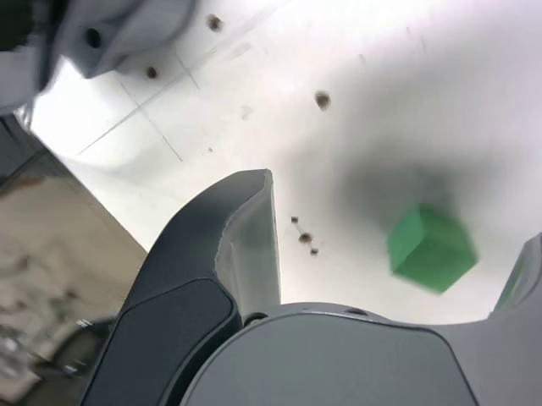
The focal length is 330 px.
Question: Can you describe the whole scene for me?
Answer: A robot gripper with dark grey fingers is held over a white surface that has several small dark holes and some thin lines. A green cube is near the gripper's fingers. Blurry, cluttered objects are visible beyond the edge of the surface on the left.

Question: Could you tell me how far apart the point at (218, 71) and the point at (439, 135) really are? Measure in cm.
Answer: roughly 15.1 cm

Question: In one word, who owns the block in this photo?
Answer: Unknown

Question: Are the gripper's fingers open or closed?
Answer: Open

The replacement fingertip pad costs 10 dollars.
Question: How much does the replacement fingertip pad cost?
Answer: 10 dollars

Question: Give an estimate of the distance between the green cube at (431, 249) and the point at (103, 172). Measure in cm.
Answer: roughly 26.8 cm

